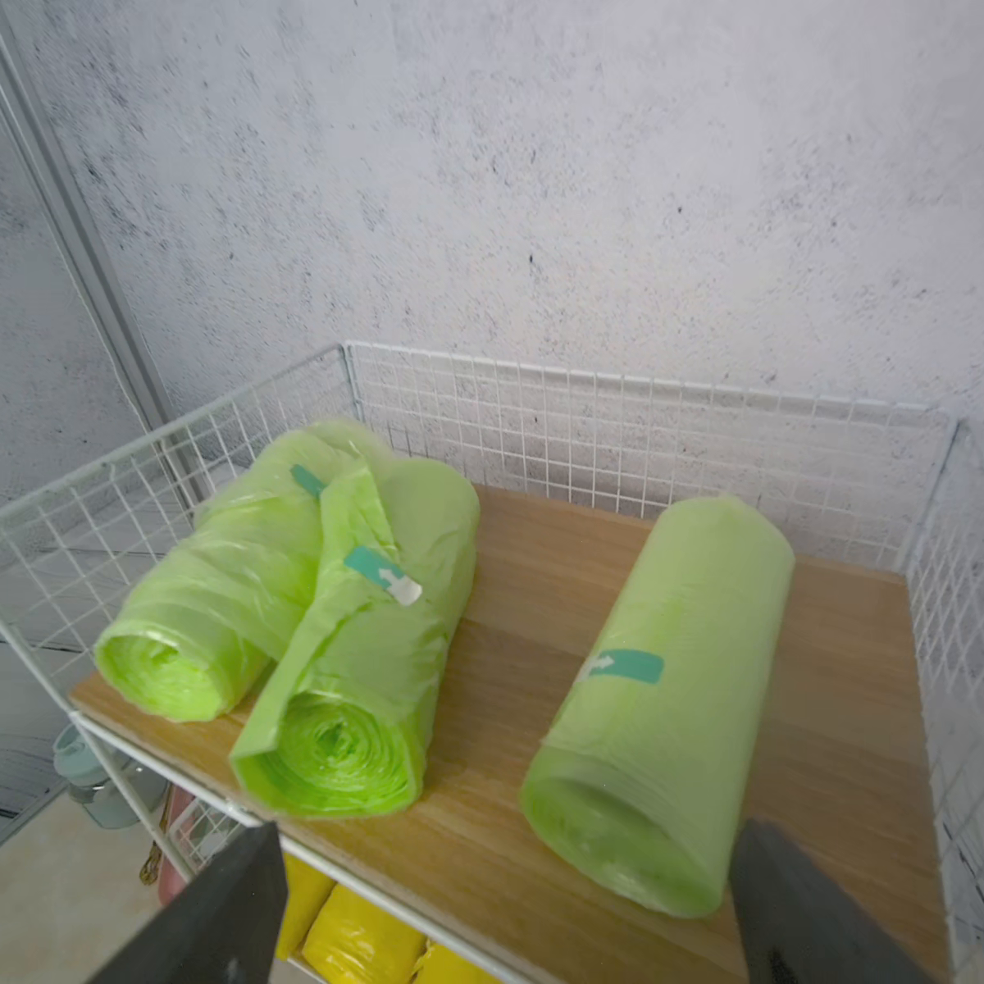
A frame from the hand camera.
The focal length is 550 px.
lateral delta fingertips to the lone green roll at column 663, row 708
3.9 centimetres to the right
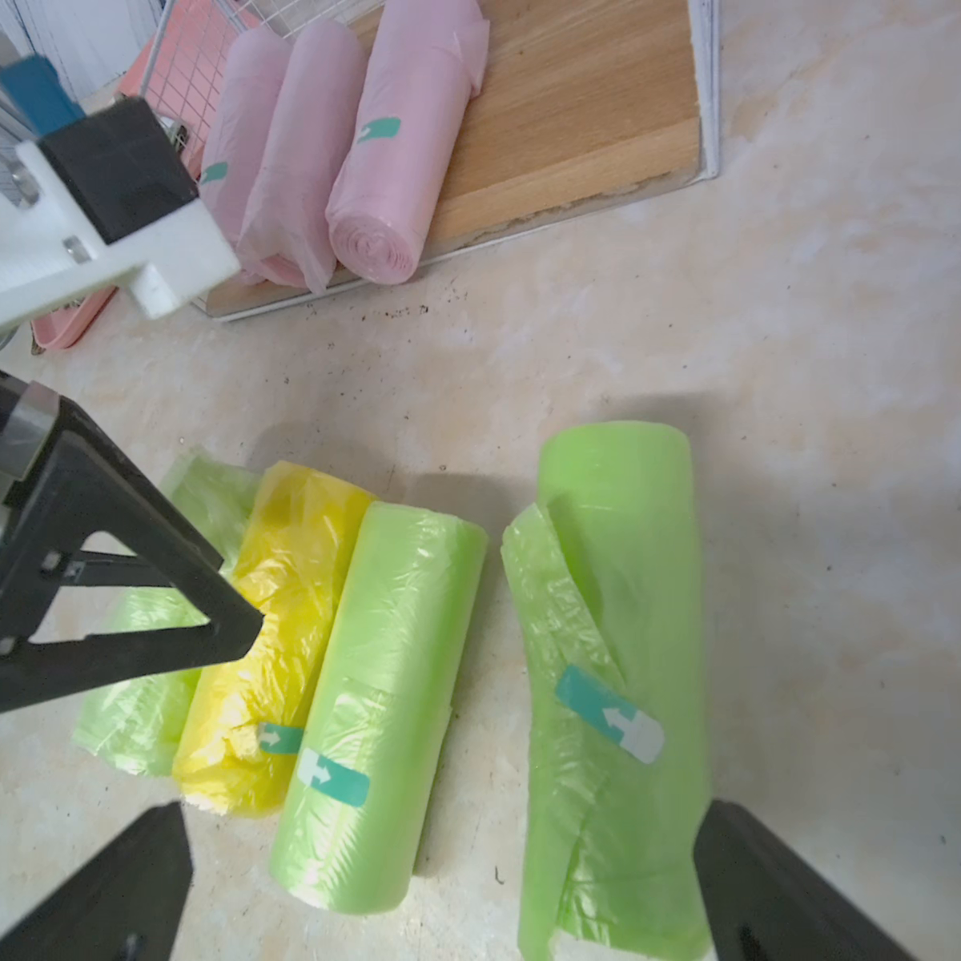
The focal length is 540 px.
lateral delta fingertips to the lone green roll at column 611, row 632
4.3 centimetres to the right
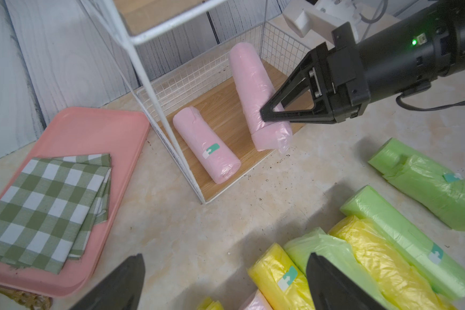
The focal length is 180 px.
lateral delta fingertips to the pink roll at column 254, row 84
4.4 centimetres to the right
